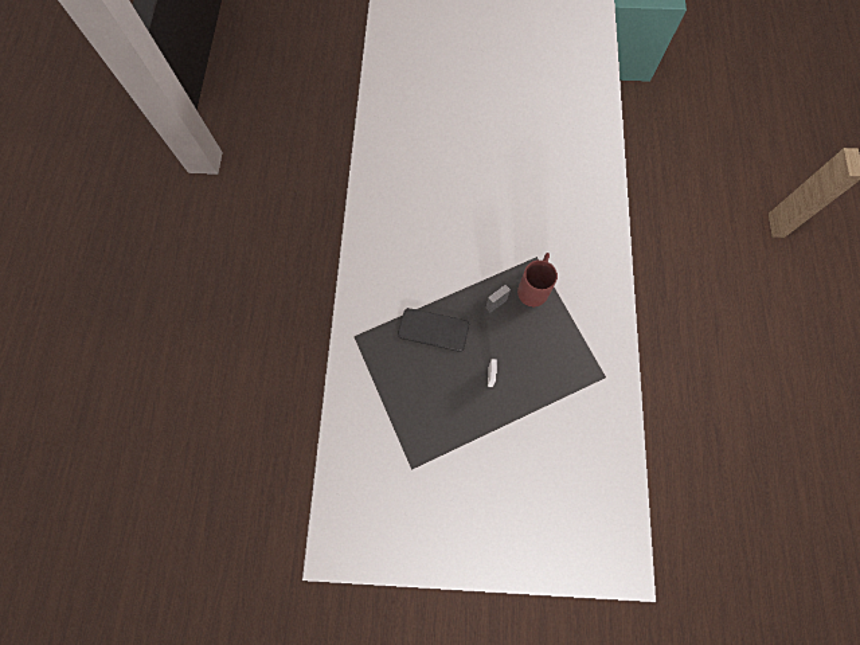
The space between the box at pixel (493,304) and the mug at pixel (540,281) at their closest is 2.9 cm.
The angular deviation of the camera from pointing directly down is 18°.
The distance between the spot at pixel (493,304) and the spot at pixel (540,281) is 13.8 cm.
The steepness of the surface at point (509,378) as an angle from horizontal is 0°.
